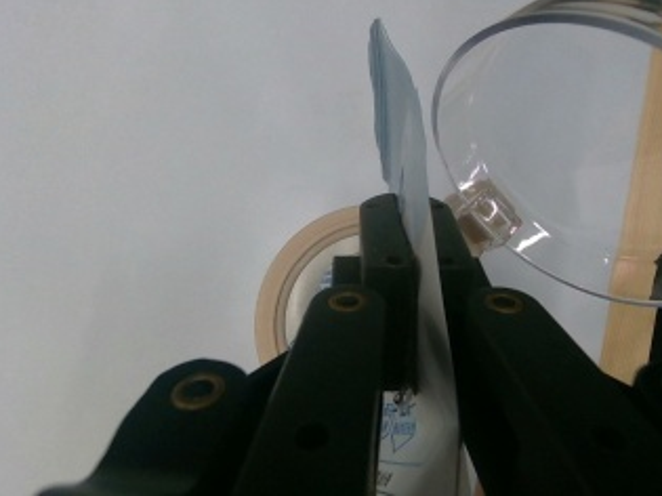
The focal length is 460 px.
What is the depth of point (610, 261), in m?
0.127
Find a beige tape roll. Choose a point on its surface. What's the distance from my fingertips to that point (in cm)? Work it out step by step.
Where the fingertips would meet: pixel (410, 252), depth: about 11.2 cm
Beige tape roll: pixel (335, 228), depth: about 15.1 cm
Ahead = object depth - fingertip depth = 15.1 - 11.2 = 3.9 cm
Right of the fingertips: about -2.1 cm
Down from the fingertips: about -0.7 cm
Total distance = sqrt(ahead^2 + right^2 + down^2) = sqrt(3.9^2 + (-2.1)^2 + (-0.7)^2) = 4.5 cm
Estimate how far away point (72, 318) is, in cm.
22.5
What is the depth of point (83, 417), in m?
0.222
